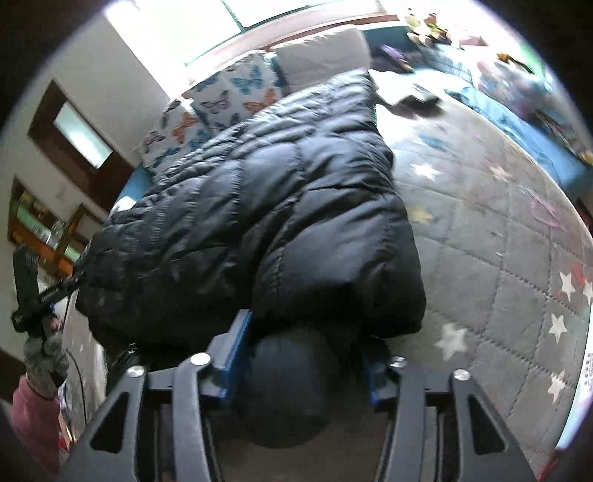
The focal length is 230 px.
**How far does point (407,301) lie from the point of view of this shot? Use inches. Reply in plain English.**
The range from the camera to point (407,301) is 3.5 inches.

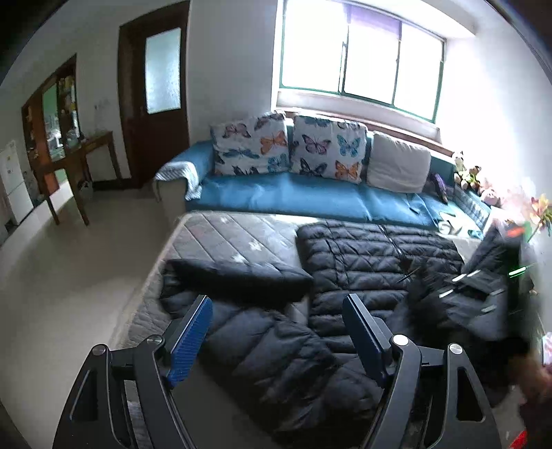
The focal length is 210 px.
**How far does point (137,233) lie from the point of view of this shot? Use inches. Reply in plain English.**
The range from the camera to point (137,233) is 64.0 inches.

